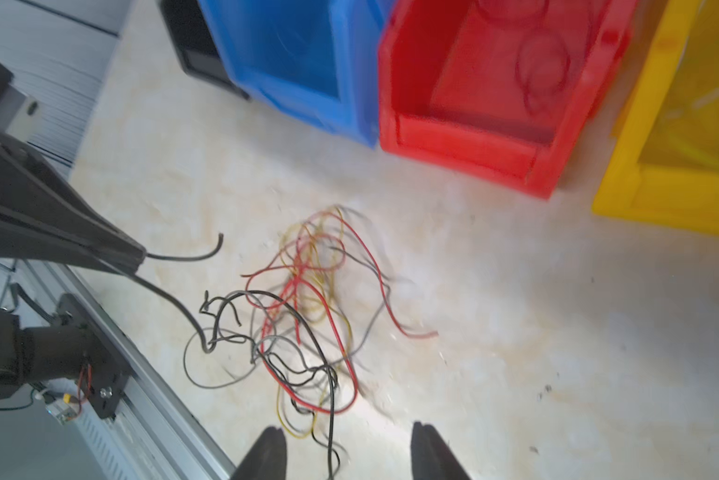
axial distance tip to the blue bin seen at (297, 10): 0.294 metres.
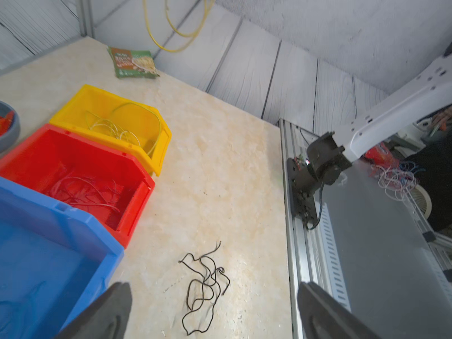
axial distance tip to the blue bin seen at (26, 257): 0.119 metres.
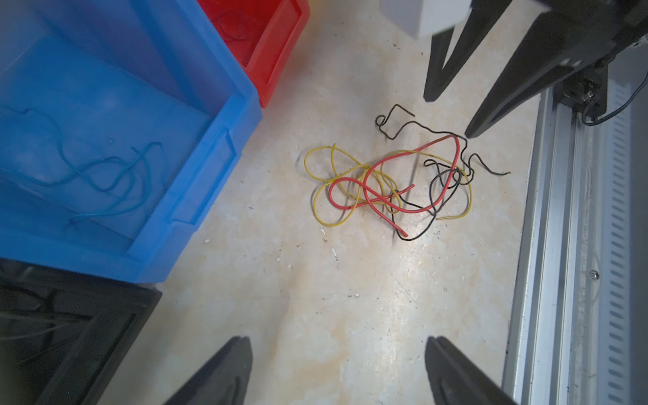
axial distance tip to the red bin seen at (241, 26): 0.242 metres.
